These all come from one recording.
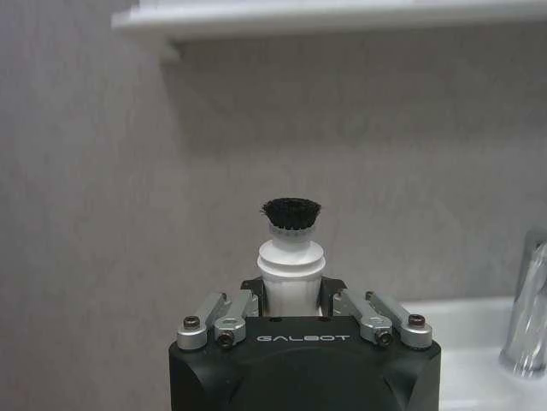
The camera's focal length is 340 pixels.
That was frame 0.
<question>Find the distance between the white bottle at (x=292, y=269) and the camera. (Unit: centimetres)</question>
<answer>About 20.0 cm.</answer>
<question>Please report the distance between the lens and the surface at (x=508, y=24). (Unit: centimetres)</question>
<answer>About 42.8 cm.</answer>
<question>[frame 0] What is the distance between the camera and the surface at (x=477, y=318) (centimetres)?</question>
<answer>About 49.1 cm.</answer>
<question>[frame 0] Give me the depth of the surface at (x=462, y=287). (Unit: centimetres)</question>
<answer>About 50.8 cm.</answer>
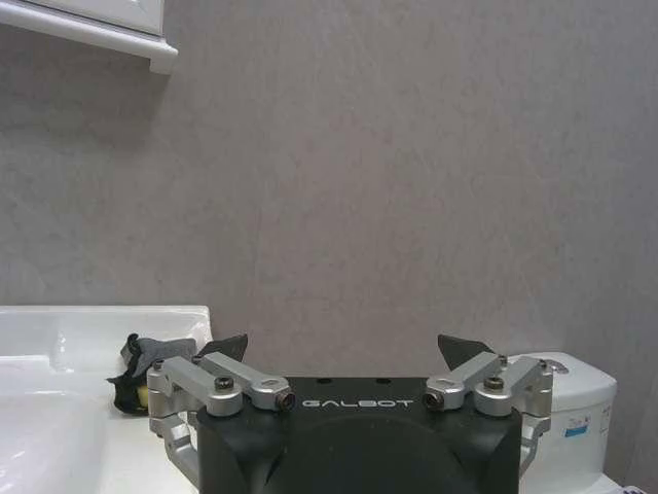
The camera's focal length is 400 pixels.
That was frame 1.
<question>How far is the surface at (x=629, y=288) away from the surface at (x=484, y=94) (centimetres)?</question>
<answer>About 67.1 cm.</answer>
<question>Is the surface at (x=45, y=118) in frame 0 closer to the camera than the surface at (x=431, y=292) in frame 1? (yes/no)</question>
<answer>Yes.</answer>
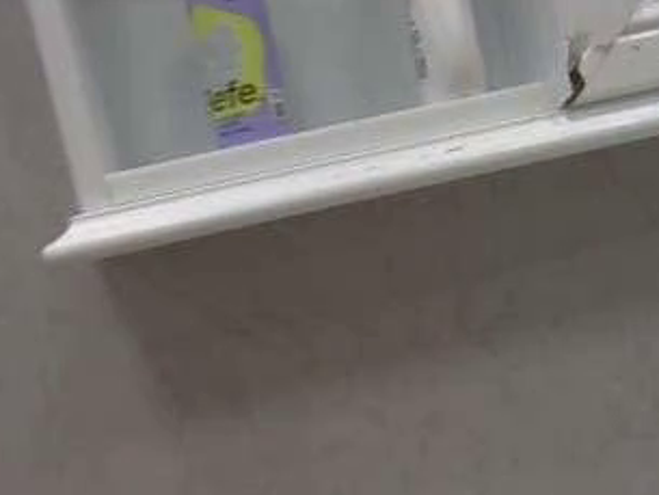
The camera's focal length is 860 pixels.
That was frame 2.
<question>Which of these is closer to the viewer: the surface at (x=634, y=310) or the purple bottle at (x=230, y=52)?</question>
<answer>The purple bottle at (x=230, y=52).</answer>
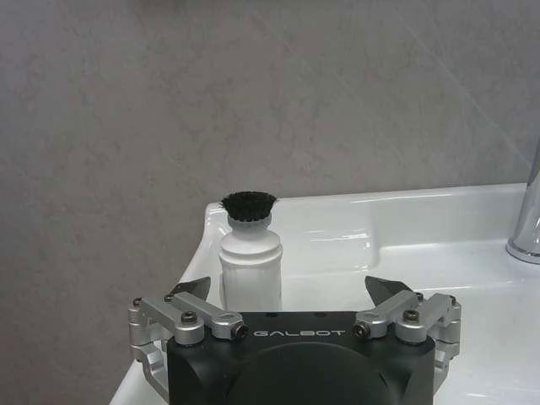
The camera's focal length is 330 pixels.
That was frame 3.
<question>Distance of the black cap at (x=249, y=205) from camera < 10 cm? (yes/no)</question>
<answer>No.</answer>
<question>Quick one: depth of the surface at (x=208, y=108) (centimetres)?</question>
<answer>About 41.5 cm.</answer>
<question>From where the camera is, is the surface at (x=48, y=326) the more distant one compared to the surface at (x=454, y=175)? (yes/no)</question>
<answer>Yes.</answer>
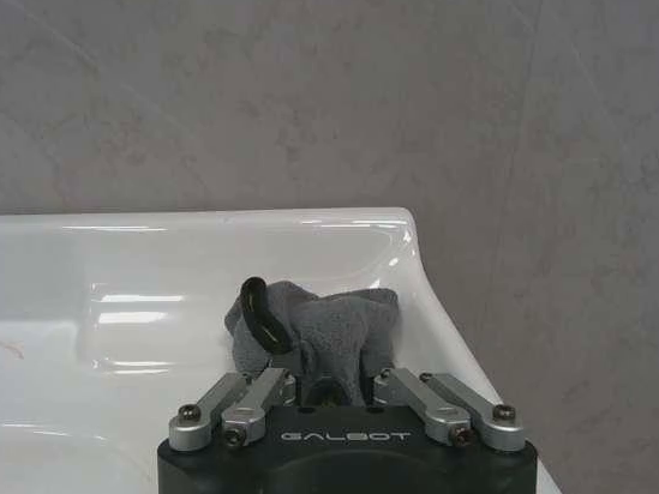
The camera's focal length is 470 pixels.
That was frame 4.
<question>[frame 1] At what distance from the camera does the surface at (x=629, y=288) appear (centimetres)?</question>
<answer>About 99.1 cm.</answer>
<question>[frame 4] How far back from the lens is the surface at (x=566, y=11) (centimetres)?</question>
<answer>About 29.3 cm.</answer>
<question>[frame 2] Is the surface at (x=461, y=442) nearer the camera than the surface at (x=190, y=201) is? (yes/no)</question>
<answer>No.</answer>
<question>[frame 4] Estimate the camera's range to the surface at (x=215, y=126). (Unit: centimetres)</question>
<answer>About 29.6 cm.</answer>
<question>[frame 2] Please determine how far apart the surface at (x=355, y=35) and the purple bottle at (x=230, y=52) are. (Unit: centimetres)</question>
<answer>About 12.3 cm.</answer>
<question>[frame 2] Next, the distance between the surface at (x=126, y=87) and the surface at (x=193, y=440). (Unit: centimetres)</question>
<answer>About 24.0 cm.</answer>
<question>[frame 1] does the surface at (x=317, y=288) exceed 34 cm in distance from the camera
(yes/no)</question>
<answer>Yes.</answer>
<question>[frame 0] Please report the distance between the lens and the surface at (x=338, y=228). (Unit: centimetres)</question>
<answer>About 48.7 cm.</answer>
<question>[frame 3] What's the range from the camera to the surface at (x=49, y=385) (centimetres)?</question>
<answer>About 58.8 cm.</answer>
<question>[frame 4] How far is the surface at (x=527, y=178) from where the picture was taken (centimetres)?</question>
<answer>About 34.3 cm.</answer>
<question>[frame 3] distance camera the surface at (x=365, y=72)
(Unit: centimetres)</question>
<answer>About 39.5 cm.</answer>
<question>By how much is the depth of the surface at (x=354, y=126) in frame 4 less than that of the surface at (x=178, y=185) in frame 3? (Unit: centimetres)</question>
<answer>14.2 cm.</answer>
